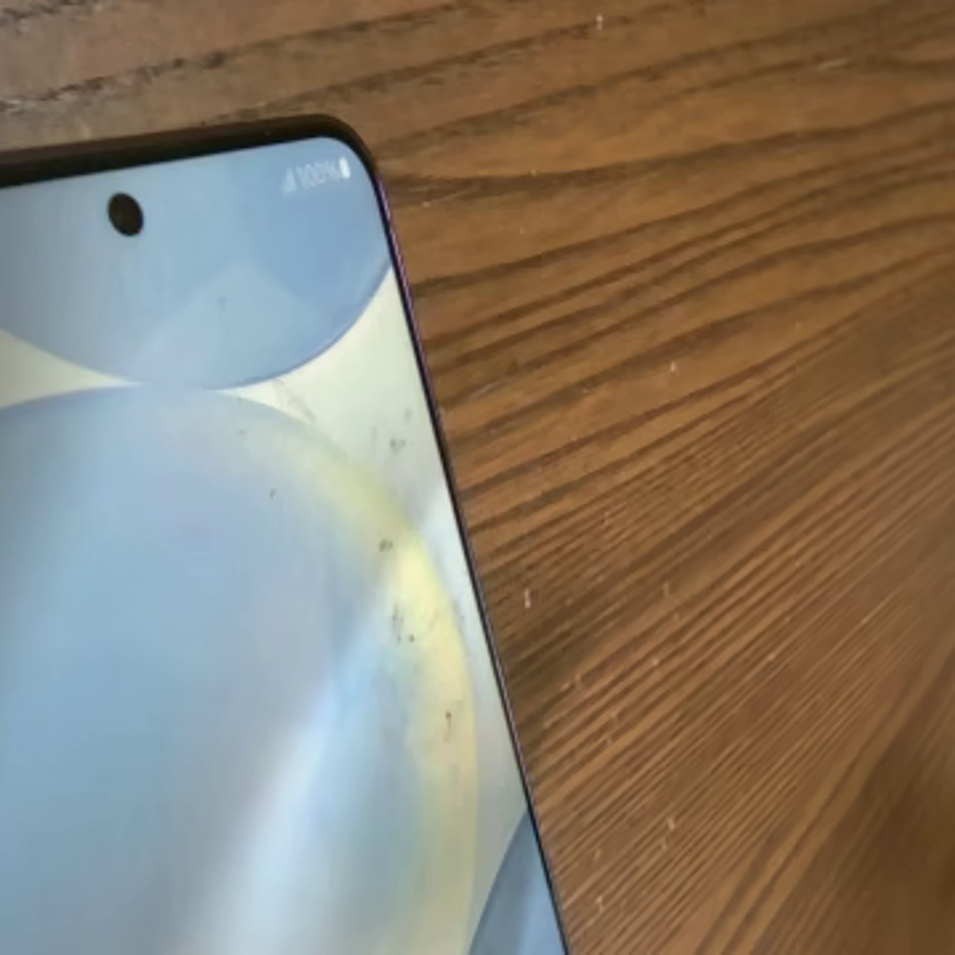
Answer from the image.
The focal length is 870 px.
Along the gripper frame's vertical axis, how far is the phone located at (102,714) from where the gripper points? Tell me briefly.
You need 1.3 cm up.

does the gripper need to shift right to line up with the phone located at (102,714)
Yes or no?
no

